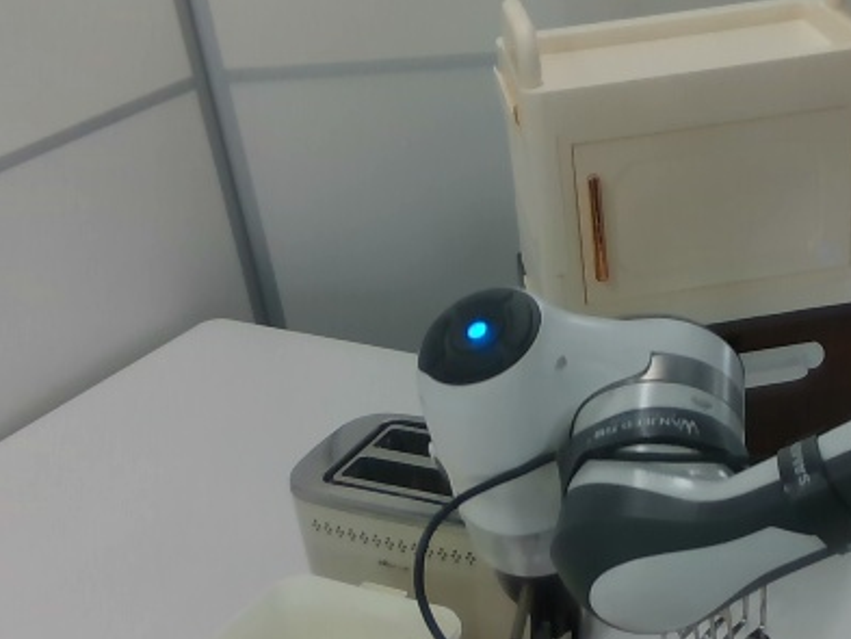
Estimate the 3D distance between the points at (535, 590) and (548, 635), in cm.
4.5
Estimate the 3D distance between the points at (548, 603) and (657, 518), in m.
0.224
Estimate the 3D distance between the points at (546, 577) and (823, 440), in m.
0.255
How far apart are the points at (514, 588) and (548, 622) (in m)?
0.039
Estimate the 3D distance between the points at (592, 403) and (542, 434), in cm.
3.2
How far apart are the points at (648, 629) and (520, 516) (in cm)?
12.2
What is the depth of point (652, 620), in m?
0.663
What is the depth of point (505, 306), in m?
0.690
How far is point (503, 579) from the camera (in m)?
0.840
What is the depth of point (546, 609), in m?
0.849
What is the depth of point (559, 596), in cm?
83.8
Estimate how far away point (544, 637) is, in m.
0.860
